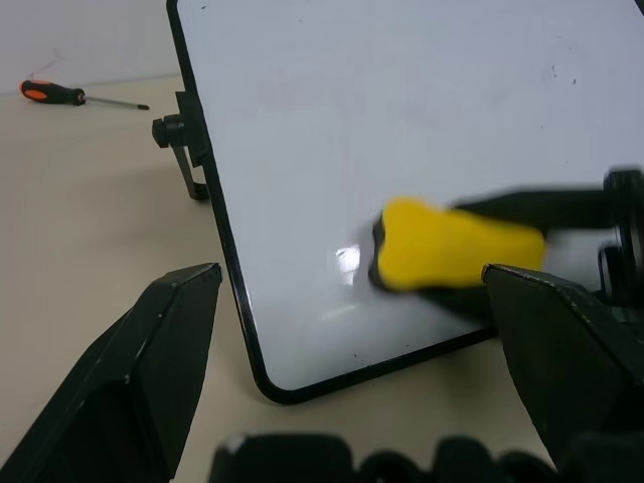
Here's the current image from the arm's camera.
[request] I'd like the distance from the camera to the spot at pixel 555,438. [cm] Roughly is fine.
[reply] Roughly 7 cm from the viewpoint.
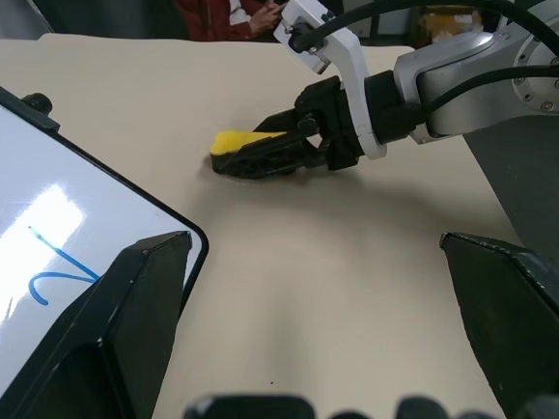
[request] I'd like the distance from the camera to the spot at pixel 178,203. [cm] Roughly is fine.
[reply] Roughly 29 cm from the viewpoint.
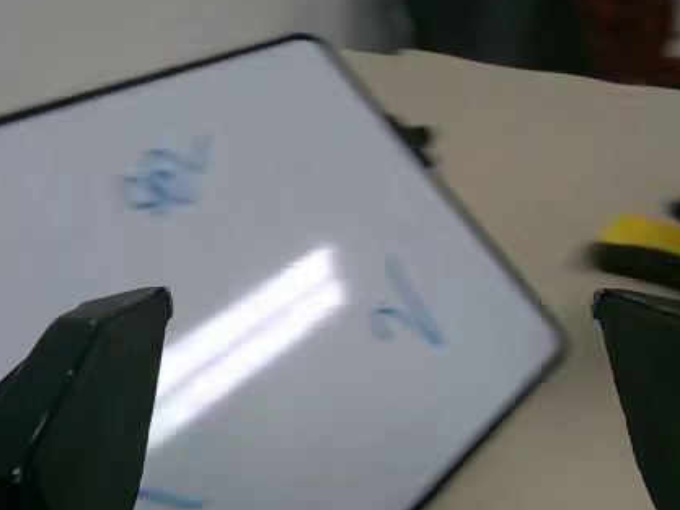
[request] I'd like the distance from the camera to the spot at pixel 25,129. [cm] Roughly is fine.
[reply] Roughly 23 cm from the viewpoint.
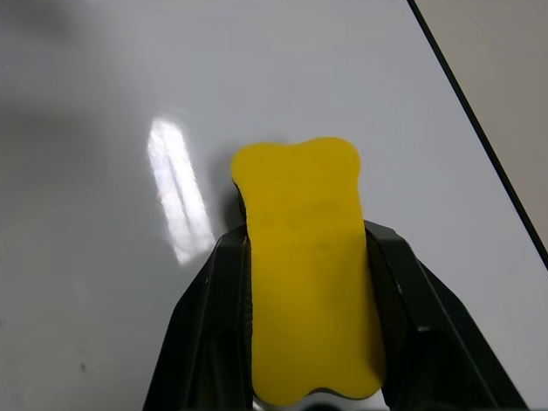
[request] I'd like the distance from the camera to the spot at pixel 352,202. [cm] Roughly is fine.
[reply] Roughly 9 cm from the viewpoint.
